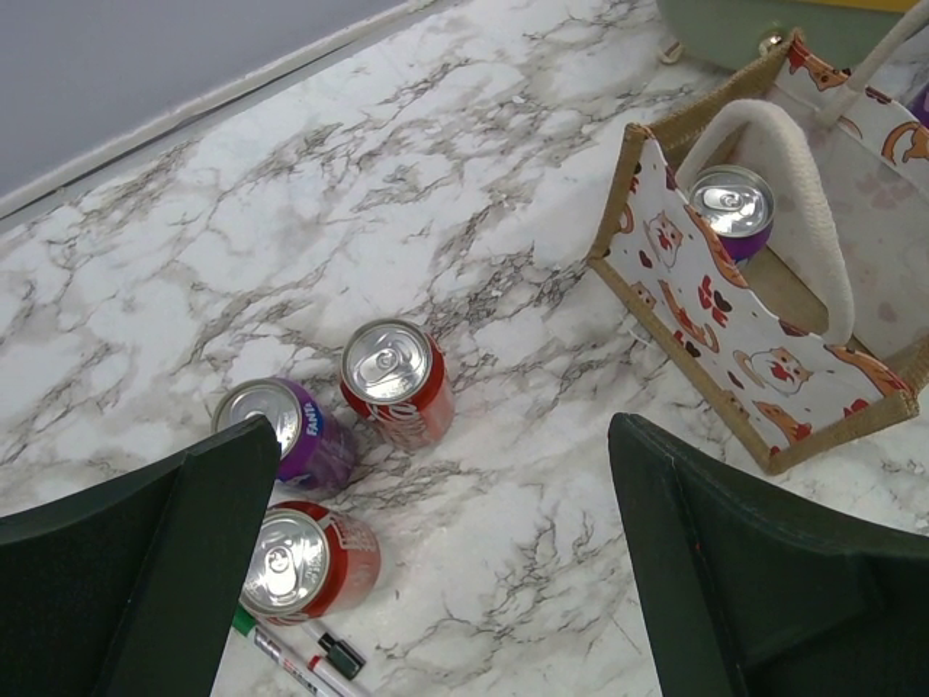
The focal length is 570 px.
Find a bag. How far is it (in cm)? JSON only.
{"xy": [759, 340], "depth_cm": 32.0}
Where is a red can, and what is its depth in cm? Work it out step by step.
Position in the image: (395, 378)
Edge pixels: (366, 420), (435, 344)
Size in pixels = √((435 - 366)² + (420 - 344)²) = 103 px
Physical size ≈ 6.1 cm
Depth = focal length × physical size / size in pixels = 570 × 6.1 / 103 = 33.8 cm
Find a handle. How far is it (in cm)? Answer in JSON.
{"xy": [741, 112], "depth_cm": 24.2}
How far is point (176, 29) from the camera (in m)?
0.507
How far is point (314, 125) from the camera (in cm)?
54.2
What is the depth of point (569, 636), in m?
0.381
